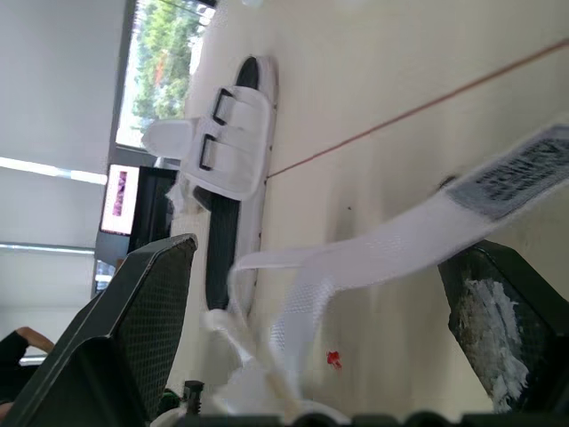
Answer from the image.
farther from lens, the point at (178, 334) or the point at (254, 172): The point at (254, 172)
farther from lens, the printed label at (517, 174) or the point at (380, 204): The point at (380, 204)
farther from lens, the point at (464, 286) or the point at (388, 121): The point at (388, 121)
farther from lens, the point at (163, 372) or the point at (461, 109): The point at (461, 109)
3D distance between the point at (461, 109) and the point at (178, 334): 0.144 m
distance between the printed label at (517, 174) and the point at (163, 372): 0.097 m
